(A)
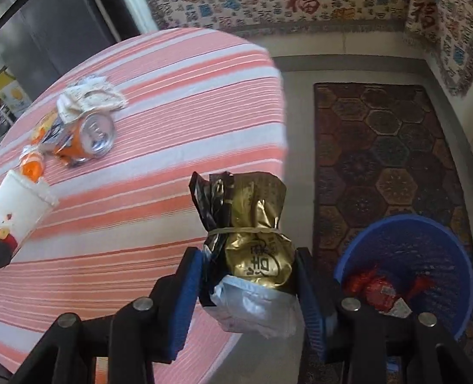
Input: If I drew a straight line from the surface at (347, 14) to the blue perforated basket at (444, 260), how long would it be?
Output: Estimated: 806 millimeters.
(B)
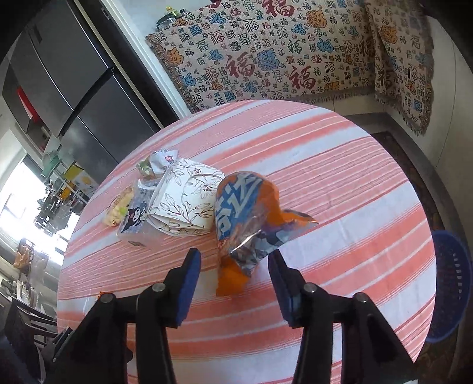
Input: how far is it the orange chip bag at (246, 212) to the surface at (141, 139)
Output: Best guess: 1012 millimeters.
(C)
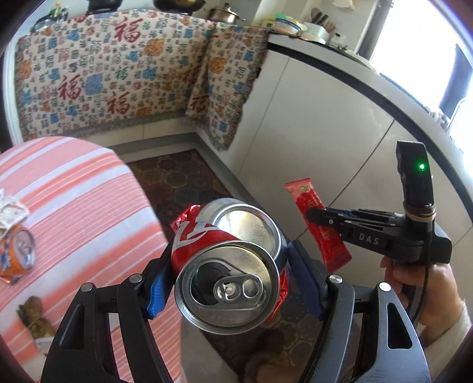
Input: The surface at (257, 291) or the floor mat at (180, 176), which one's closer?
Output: Pretty sure it's the surface at (257, 291).
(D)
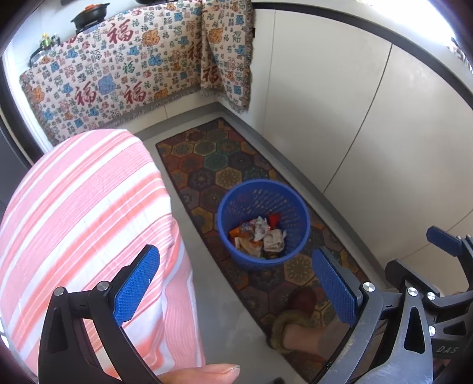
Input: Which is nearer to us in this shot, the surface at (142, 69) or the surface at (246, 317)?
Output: The surface at (246, 317) is in front.
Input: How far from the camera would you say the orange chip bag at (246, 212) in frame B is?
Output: Approximately 113 millimeters.
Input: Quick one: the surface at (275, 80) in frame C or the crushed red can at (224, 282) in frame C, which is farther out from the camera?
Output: Probably the surface at (275, 80) in frame C.
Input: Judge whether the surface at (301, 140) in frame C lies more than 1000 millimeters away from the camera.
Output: No
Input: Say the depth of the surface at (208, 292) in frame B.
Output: Around 144 millimeters.
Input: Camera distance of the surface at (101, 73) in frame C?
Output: Its depth is about 489 millimeters.
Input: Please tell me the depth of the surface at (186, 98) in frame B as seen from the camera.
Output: 746 millimeters or so.
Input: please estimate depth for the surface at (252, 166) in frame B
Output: Estimated at 220 millimeters.
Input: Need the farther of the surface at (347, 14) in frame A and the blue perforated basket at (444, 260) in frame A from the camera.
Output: The surface at (347, 14) in frame A is further away.
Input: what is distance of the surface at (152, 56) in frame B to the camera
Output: Close to 542 millimeters.
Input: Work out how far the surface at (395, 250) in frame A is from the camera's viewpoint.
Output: Around 463 millimeters.
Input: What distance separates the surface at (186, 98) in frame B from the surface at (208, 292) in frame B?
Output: My estimate is 859 millimeters.
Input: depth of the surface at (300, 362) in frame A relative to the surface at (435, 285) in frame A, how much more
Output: 124 millimeters more distance.
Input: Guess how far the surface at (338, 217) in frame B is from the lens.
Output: I'd estimate 140 millimeters.
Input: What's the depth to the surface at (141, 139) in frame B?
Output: It's roughly 892 millimeters from the lens.
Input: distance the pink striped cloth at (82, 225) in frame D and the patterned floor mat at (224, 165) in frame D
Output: 695 millimeters or so.
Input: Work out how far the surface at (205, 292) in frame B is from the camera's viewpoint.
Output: Roughly 146 millimeters from the viewpoint.
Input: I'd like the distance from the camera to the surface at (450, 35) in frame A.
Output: Its depth is about 456 millimeters.
